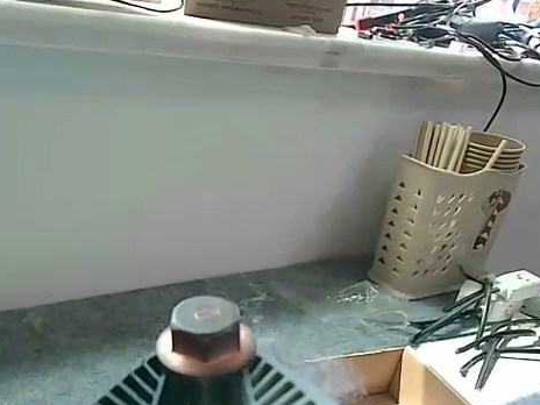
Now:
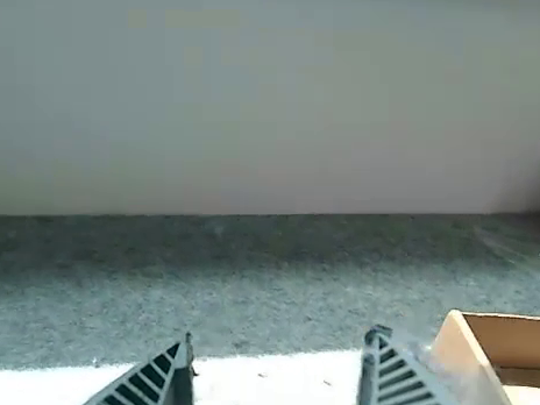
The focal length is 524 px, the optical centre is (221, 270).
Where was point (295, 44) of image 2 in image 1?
[84, 147]
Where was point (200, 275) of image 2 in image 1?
[20, 372]
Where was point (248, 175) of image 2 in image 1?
[61, 264]
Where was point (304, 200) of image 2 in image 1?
[120, 279]
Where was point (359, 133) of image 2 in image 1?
[159, 215]
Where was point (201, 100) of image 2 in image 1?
[1, 203]
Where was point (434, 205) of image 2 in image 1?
[238, 266]
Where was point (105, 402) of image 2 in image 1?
on the gripper
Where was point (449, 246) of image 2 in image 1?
[254, 301]
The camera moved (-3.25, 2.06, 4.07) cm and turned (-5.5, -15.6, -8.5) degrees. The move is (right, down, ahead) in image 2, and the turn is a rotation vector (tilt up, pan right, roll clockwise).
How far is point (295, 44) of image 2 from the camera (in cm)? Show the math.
Same point in image 1: (84, 147)
Lens distortion: small
Without the rotation = (84, 147) rotated by (5.5, 15.6, 8.5) degrees = (251, 88)
Shift in x = 251 − 295 = -44 px
Pixels from centre = 251 − 221 = 30 px
Depth = (focal length × move right − pixels from centre × move ahead) ÷ shift = (524 × (-3.25) − 30 × 4.07) ÷ (-44) = (-1703 − 122.1) ÷ (-44) = -1825.1 ÷ (-44) = 41.5 cm
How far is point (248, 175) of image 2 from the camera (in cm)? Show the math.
Same point in image 1: (61, 264)
Lens distortion: small
Without the rotation = (61, 264) rotated by (5.5, 15.6, 8.5) degrees = (214, 202)
Shift in x = 214 − 248 = -34 px
Pixels from centre = 214 − 221 = -7 px
Depth = (focal length × move right − pixels from centre × move ahead) ÷ shift = (524 × (-3.25) − (-7) × 4.07) ÷ (-34) = (-1703 − (-28.49)) ÷ (-34) = -1674.51 ÷ (-34) = 49.3 cm
